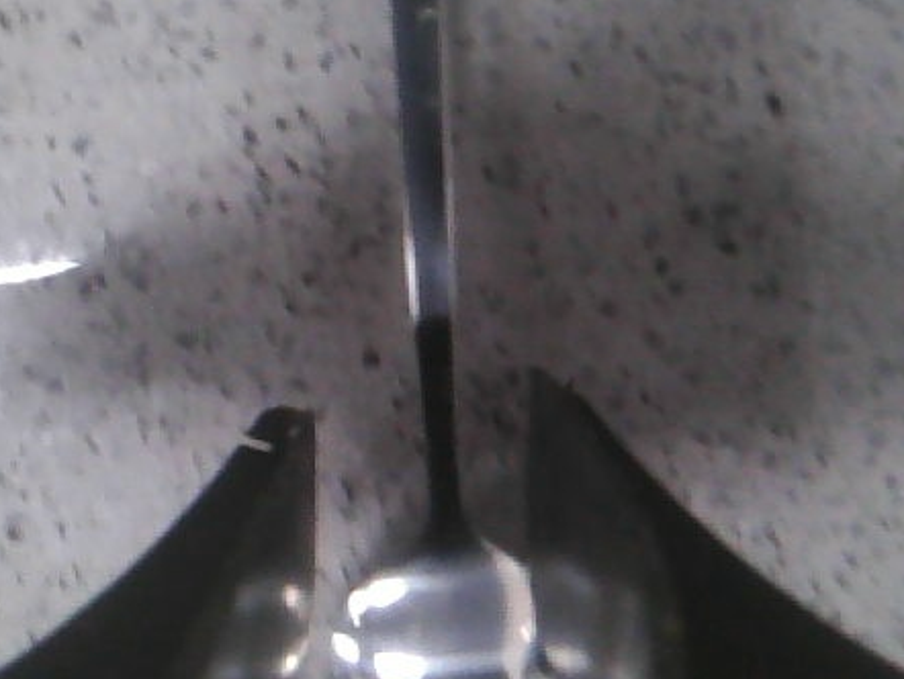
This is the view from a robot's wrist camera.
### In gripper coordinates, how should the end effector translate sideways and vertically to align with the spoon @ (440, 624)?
right: 0.2 cm / down: 4.1 cm

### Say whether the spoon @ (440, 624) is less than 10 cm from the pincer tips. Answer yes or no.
yes

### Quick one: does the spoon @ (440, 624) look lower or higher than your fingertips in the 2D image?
lower

